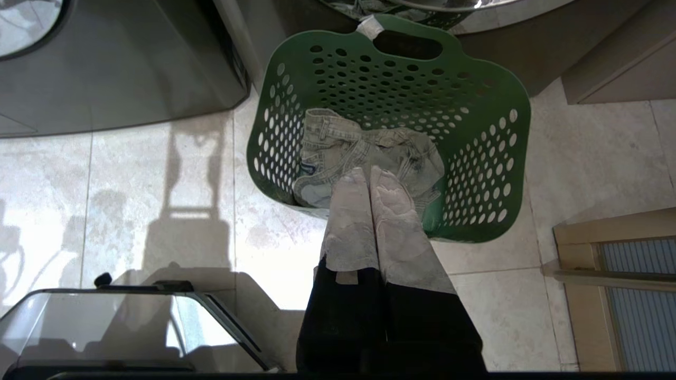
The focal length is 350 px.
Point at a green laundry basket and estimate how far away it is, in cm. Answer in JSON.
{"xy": [451, 96], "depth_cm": 59.4}
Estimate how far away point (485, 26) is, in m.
0.493
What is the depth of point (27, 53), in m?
0.510
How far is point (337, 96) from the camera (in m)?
0.670
